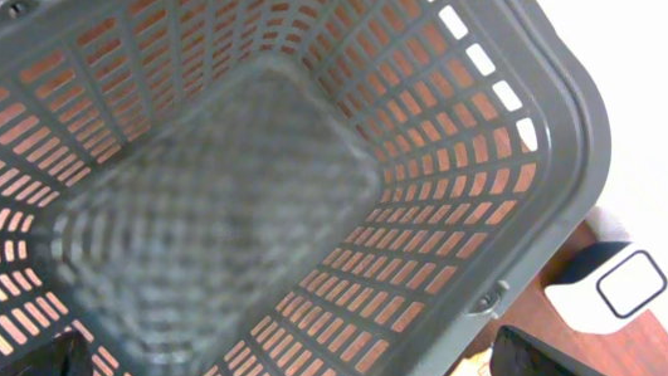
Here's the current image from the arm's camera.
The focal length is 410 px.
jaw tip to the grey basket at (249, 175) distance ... 38.3 centimetres
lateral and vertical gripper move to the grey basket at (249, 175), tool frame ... left 5.2 centimetres, down 10.1 centimetres
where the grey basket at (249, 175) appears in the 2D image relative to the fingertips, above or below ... above
